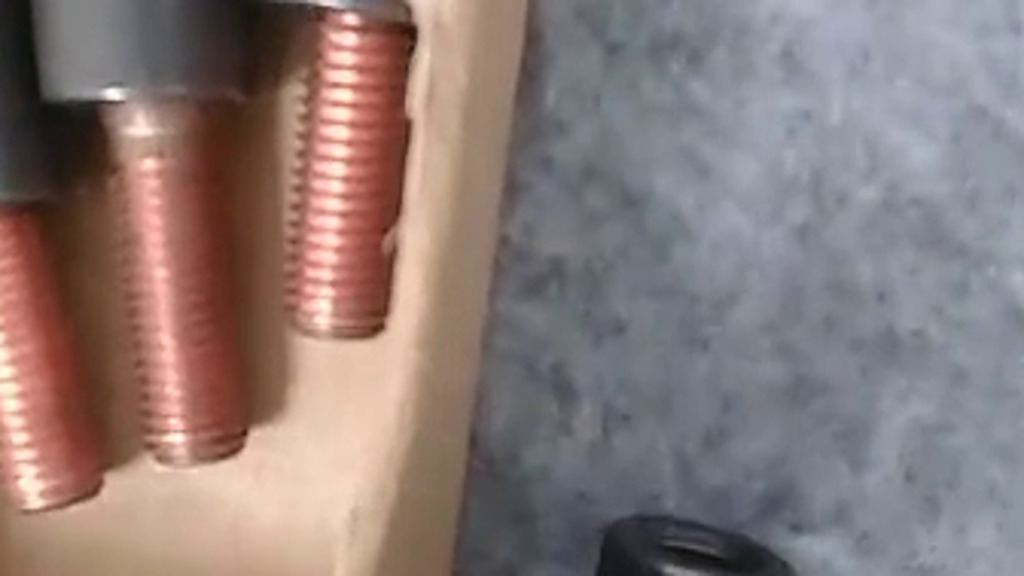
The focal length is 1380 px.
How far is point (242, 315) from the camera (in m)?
0.135
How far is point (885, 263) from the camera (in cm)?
13.2
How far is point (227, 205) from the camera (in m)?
0.132
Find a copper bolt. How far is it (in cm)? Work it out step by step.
Position in the image: (345, 208)
Opposite edges: (330, 335), (367, 17)
Size in pixels = √((367 - 330)² + (335 - 17)²) = 320 px
Real size ≈ 2.8 cm
Distance from the camera = focal length · real size / size in pixels = 1380 · 2.8 / 320 = 12.1 cm
